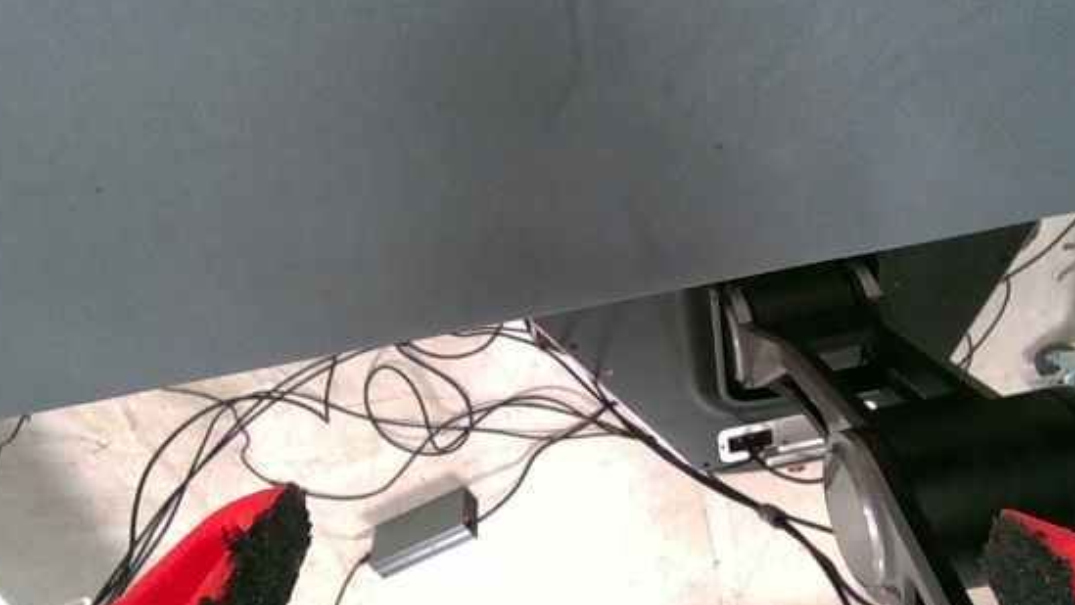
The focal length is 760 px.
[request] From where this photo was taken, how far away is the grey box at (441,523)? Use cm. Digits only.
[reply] 141.4
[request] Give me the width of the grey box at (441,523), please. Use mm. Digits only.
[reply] 94
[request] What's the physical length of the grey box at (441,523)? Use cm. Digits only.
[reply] 22.1
